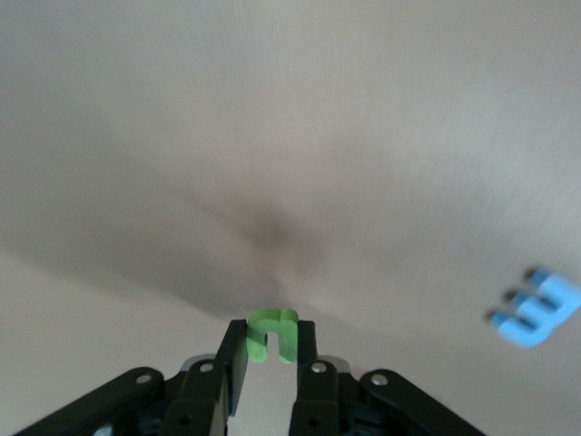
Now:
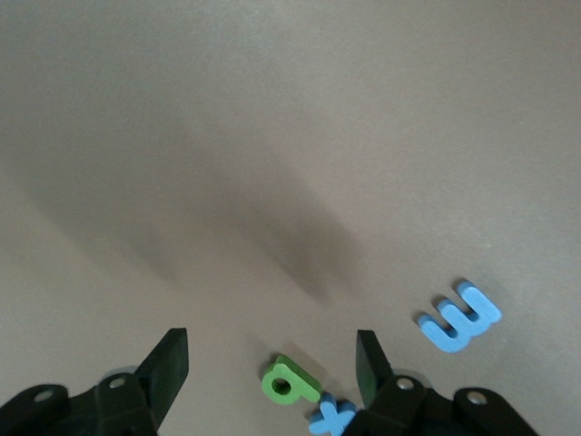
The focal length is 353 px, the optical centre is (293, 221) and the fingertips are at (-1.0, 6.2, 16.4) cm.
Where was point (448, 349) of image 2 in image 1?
[527, 344]
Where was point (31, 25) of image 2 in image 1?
out of view
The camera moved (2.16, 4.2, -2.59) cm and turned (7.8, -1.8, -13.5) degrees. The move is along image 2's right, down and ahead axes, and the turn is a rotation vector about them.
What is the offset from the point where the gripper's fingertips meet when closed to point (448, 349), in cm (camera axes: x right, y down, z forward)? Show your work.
Match in image 1: (527, 344)
Lens distortion: small
Corrected for the turn = (527, 344) rotated by (-7.8, 1.8, 13.5) degrees = (516, 463)
Disparity in y = 463 - 349 = 114 px
Pixels from centre = 463 - 221 = 242 px
Depth = (focal length * move down - pixels from centre * move ahead) / disparity = (353 * 4.2 - 242 * (-2.59)) / 114 = (1482.6 - (-626.78)) / 114 = 2109.38 / 114 = 18.5 cm
Right of the camera = (x - centre x) * depth / focal length = (448 - 293) * 18.5 / 353 = 8.1 cm
Down from the camera = (y - centre y) * depth / focal length = (349 - 221) * 18.5 / 353 = 6.7 cm
From the fingertips = (right, down, depth) - fingertips = (8.1, 6.7, 18.5) - (-1.0, 6.2, 16.4) = (9.1, 0.5, 2.1) cm
If I closed now, would that point be between the fingertips? no
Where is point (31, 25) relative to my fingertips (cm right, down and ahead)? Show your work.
Match in image 1: out of view, so can't triangulate
Estimated depth ≈ 18.7 cm
Right of the camera ≈ -14.0 cm
Down from the camera ≈ -10.5 cm
From the fingertips = (right, down, depth) - fingertips = (-14.0, -10.5, 18.7) - (-1.0, 6.2, 16.4) = (-13.0, -16.7, 2.3) cm
If I closed now, would that point be between the fingertips? no
